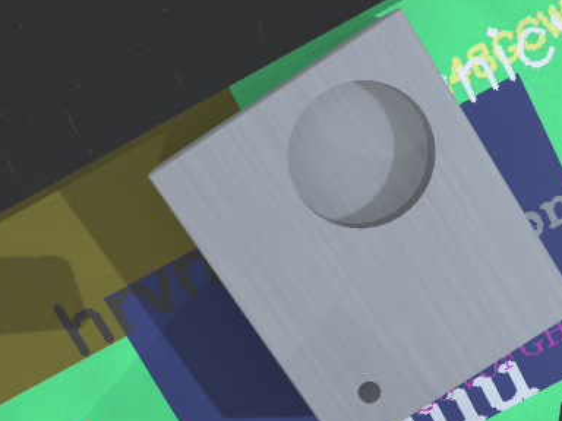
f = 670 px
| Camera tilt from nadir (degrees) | 11 |
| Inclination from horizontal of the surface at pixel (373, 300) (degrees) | 0 |
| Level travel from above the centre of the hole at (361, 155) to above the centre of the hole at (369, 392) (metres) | 0.054 |
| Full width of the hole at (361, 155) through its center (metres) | 0.032 |
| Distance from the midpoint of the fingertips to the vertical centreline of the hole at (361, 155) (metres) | 0.051 |
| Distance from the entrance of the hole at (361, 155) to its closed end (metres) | 0.006 |
